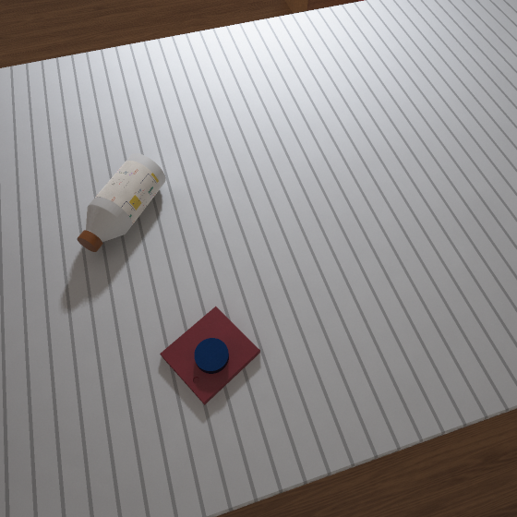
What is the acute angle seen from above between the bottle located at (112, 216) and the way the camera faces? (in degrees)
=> 26°
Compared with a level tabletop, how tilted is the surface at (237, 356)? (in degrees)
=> 0°
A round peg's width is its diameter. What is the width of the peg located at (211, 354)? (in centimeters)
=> 4.0 cm
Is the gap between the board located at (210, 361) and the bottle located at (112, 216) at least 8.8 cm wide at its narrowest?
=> yes
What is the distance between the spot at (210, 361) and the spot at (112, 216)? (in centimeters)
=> 23.1 cm
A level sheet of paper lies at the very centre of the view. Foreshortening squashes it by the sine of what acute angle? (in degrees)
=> 59°
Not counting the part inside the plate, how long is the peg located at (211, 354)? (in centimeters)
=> 1.1 cm
